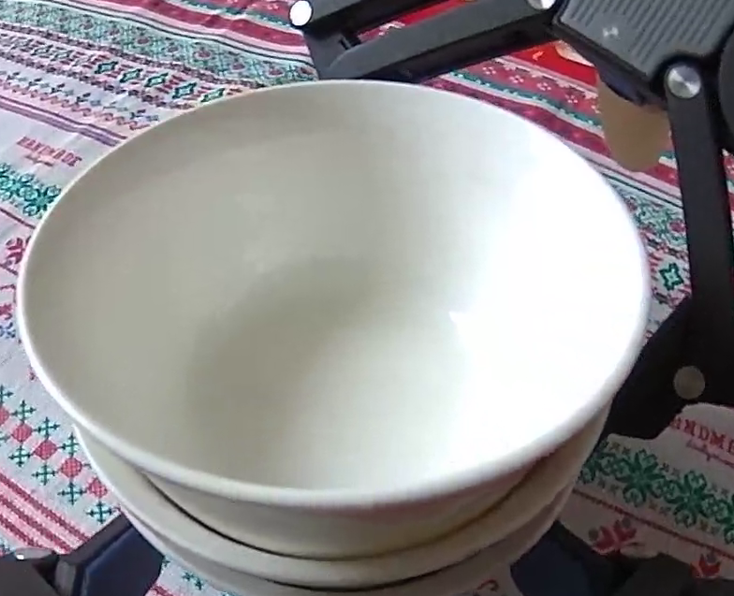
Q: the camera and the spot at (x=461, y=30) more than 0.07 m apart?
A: Yes
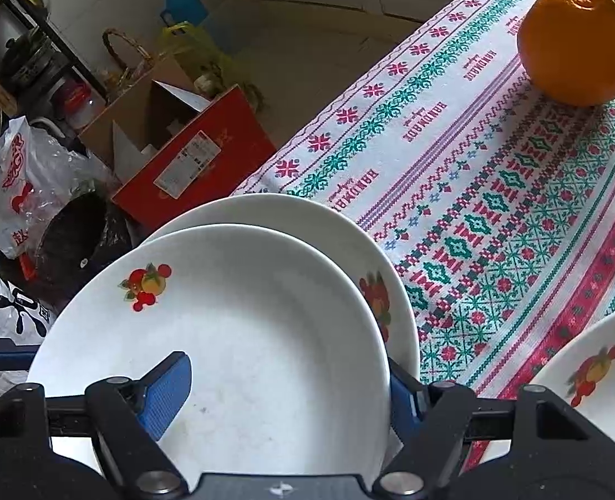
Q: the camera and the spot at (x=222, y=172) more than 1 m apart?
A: No
